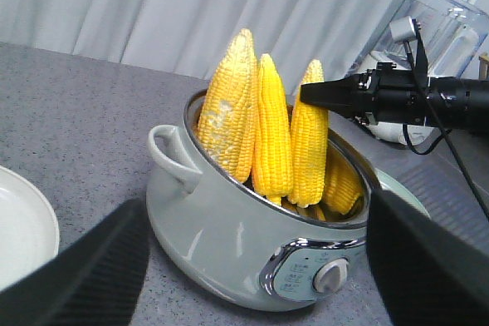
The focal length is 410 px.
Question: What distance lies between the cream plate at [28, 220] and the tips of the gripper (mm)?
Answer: 330 millimetres

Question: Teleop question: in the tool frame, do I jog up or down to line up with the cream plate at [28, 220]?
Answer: down

